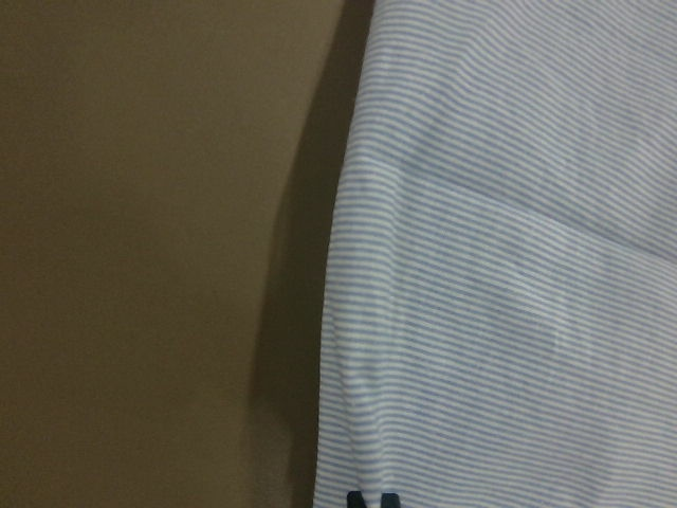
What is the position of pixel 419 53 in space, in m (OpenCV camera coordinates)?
(0.026, -0.065, 0.158)

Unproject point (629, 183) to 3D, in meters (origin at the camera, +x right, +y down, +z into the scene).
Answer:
(0.111, -0.028, 0.187)

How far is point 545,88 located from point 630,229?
64mm

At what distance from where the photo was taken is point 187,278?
0.165m

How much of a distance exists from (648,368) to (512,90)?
11.9 cm

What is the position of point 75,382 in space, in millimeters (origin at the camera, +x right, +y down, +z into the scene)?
(-84, 40, 156)

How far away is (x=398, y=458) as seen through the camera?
16.2 centimetres

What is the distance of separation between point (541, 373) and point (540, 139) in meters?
0.082

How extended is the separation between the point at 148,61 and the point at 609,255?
17.9 cm

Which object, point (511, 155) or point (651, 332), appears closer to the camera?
point (511, 155)

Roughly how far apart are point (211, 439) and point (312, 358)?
4.3 centimetres

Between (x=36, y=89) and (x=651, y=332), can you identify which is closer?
(x=36, y=89)

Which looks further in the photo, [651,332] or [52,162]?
[651,332]

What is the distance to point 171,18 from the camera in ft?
0.538

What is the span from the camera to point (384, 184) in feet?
0.507

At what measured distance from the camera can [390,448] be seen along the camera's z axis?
15.9 centimetres

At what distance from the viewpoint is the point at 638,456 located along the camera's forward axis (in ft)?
0.619

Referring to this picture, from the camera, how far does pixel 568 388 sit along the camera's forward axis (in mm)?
176

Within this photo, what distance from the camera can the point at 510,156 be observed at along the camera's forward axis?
0.167 meters

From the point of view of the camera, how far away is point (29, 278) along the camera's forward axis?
6.05 inches

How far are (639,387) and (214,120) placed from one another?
0.186 meters
